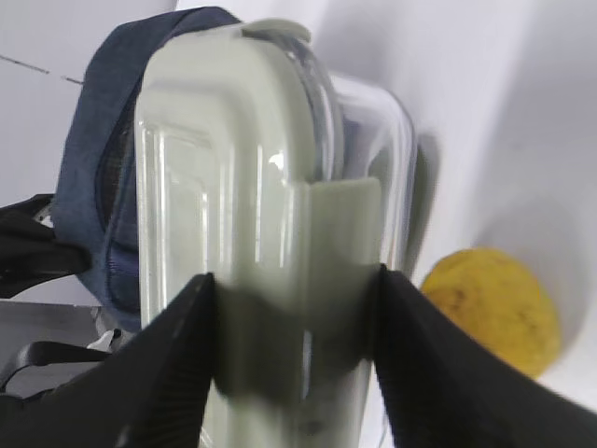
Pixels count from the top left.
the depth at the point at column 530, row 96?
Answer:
29.0 cm
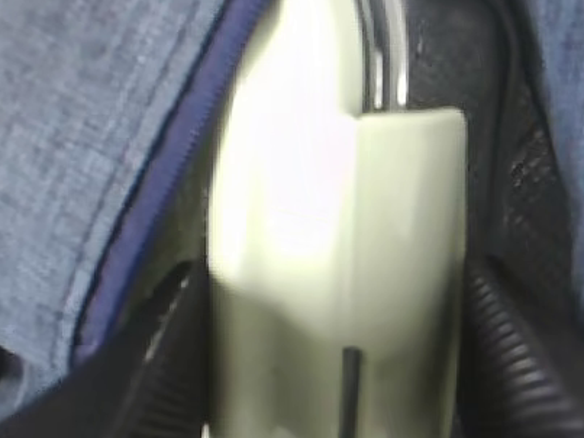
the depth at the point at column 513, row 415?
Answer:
8.7 cm
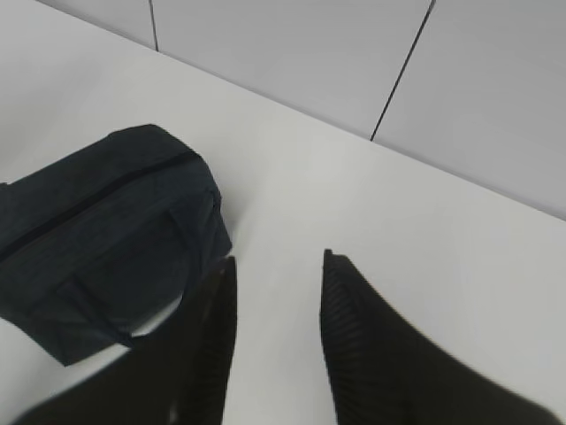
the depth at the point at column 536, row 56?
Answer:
49.8 cm
